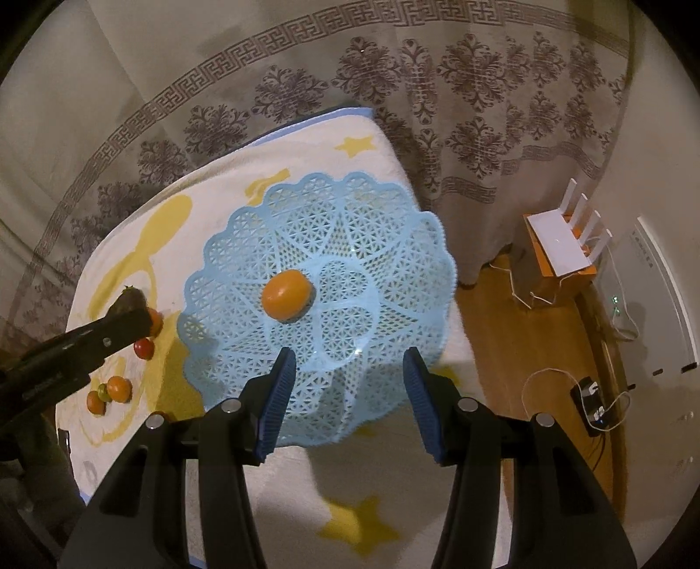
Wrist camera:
The orange box at pixel <542, 254> is how far from the patterned curtain at pixel <438, 110>? Use mm. No need to be exact.
Approximately 561 millimetres.
Point <531, 389> is how far from the dark fruit at pixel <131, 300>? Use mm. No need to be exact.
Approximately 980 millimetres.
Point <284, 225> is how far from point <399, 223>? Use mm. No need to be exact.
Approximately 111 millimetres.
Point <147, 438> is how far from point <341, 63>? Use mm. No need to be exact.
Approximately 512 millimetres.
The wooden floor at pixel <495, 342> is how far from point <536, 232>? Use mm. No need to be exact.
Approximately 383 millimetres.
I'd like the distance from the camera to the patterned curtain at pixel <438, 110>. Use mm. No need to be exact.
Roughly 347 millimetres.
I need to know: is the wooden floor at pixel <495, 342> over 2000 millimetres from the camera?
no
